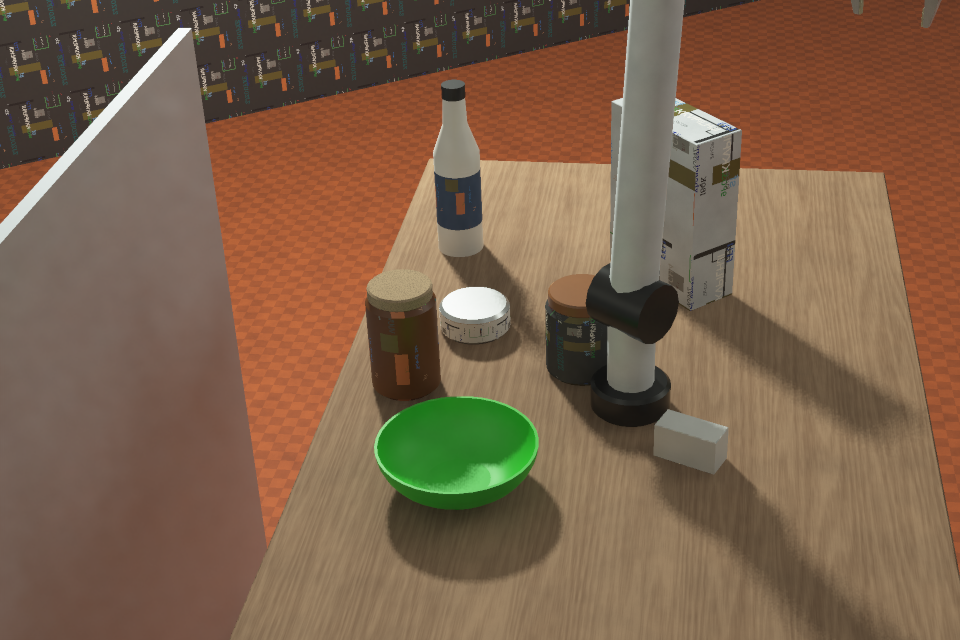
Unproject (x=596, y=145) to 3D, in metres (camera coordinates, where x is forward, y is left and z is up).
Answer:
(4.190, -0.331, 0.496)

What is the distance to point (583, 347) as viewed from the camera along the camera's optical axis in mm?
1640

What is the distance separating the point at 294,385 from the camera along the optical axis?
10.490 ft

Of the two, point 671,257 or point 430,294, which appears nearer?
point 430,294

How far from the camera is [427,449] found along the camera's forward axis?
1.56m

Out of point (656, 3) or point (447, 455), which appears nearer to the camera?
point (656, 3)

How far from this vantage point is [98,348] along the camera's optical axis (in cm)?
188.4

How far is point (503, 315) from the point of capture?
5.749ft

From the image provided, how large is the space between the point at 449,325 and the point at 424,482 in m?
0.28

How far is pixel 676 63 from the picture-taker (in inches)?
56.28

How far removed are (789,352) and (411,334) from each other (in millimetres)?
449

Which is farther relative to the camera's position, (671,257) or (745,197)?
(745,197)

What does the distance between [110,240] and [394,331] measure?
50.1 cm

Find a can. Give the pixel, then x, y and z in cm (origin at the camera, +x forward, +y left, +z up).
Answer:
[474, 315], at (174.7, 0.7, 0.5)

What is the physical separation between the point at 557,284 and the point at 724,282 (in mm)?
264

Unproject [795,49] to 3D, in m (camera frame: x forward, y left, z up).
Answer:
(4.759, -1.019, 0.873)

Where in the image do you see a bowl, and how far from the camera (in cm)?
(456,451), 156.7 cm

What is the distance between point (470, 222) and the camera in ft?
6.30

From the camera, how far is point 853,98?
14.456 ft
